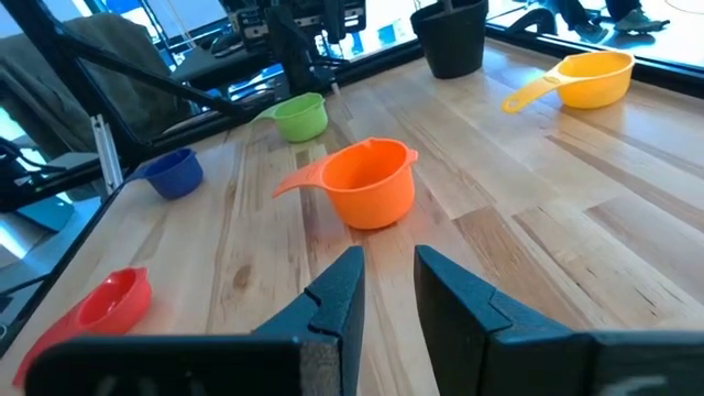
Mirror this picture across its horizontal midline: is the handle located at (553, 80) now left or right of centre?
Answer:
right
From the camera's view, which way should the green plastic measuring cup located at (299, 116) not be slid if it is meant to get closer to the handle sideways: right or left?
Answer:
left
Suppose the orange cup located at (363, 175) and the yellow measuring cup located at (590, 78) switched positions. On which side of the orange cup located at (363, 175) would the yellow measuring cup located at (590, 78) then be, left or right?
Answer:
left
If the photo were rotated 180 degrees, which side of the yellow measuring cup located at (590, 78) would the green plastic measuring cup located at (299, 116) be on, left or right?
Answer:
right
